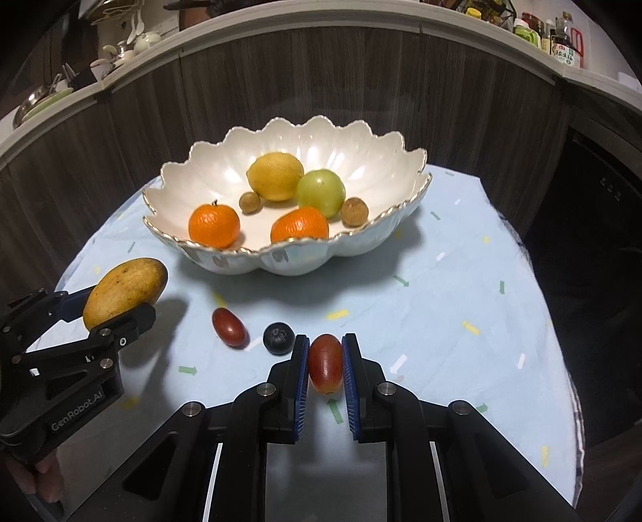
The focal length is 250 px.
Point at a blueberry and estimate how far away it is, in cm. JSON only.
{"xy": [277, 336], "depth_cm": 15.3}
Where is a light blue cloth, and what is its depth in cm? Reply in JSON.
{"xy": [424, 298], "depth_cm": 17.9}
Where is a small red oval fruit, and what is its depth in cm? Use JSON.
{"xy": [228, 327], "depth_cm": 15.3}
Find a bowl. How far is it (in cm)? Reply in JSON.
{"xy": [375, 167], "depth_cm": 27.3}
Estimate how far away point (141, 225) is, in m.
0.259
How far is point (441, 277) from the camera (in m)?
0.191
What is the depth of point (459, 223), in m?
0.239
